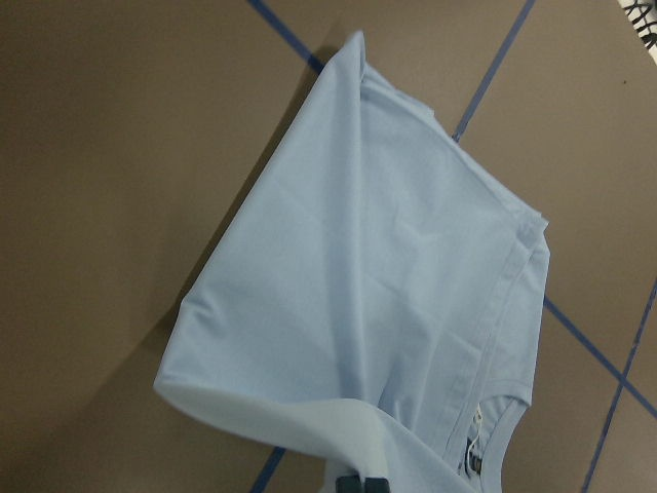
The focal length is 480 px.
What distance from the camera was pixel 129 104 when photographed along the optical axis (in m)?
0.33

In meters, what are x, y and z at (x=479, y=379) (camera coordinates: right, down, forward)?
(0.155, 0.134, 0.492)

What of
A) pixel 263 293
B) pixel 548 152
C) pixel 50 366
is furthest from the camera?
pixel 548 152

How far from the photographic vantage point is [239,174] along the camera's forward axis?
37.1 cm

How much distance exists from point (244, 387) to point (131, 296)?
10.9 centimetres

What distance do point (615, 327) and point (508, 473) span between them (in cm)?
24.6

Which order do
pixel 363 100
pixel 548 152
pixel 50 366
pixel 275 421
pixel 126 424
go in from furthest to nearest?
pixel 548 152 > pixel 363 100 > pixel 126 424 > pixel 50 366 > pixel 275 421

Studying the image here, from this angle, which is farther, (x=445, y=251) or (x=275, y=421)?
(x=445, y=251)

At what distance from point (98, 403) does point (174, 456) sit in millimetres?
67

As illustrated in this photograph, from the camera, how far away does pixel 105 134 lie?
32.4 cm

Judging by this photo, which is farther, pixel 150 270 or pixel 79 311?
pixel 150 270

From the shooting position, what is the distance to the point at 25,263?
0.985 feet

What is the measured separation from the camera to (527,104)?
535 mm

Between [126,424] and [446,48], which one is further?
[446,48]

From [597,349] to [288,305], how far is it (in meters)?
0.43

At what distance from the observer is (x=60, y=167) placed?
1.021 feet

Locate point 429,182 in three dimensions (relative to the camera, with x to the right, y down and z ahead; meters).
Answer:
(0.097, -0.065, 0.463)

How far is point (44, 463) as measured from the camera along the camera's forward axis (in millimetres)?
302

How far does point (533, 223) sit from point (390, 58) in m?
0.24

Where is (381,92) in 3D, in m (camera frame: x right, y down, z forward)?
(0.048, -0.142, 0.435)

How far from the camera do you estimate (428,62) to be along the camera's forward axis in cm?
46.5

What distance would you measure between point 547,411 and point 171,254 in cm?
45.0

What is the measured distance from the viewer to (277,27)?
387 millimetres
